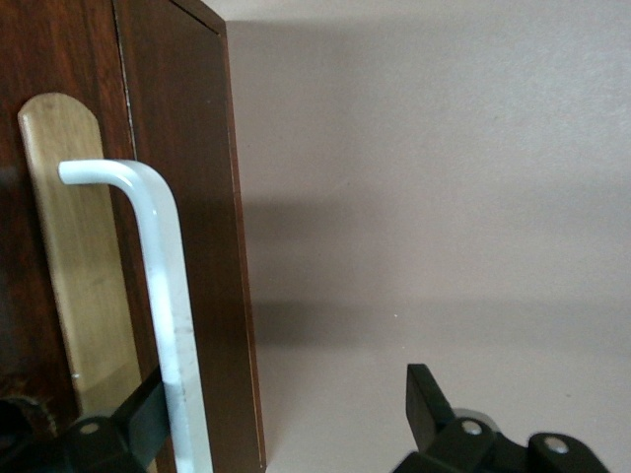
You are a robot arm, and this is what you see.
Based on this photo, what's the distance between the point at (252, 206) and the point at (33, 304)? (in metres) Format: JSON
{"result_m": 0.171}
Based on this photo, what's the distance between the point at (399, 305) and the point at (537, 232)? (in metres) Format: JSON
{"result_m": 0.101}
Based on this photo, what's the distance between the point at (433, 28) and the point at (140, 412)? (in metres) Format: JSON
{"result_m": 0.247}
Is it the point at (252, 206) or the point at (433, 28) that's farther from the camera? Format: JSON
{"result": "point at (252, 206)"}
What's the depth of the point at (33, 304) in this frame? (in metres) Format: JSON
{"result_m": 0.115}
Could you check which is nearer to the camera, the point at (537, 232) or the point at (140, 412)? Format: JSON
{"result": "point at (140, 412)"}
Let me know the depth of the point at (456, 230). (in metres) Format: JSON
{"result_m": 0.251}
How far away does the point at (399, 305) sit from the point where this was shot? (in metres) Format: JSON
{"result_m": 0.269}
